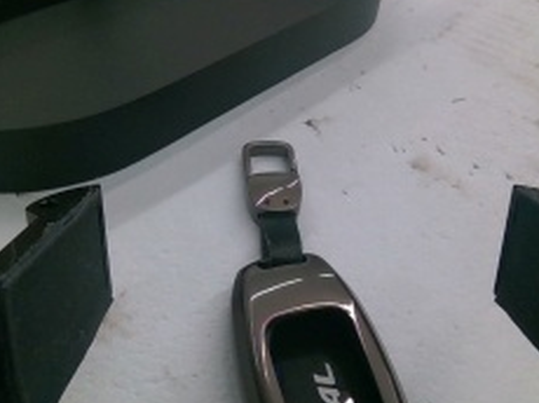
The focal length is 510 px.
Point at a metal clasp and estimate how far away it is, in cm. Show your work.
Location: (273, 186)
Edge pixels: (247, 181), (296, 174)
Size in pixels = sqrt((296 - 247)^2 + (181 - 174)^2) = 49 px
True size: about 1.9 cm
Distance = focal length * true size / size in pixels = 510 * 1.9 / 49 = 19.8 cm
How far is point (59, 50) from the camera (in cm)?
25.4
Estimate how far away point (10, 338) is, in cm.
6.8
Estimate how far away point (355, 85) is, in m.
0.26
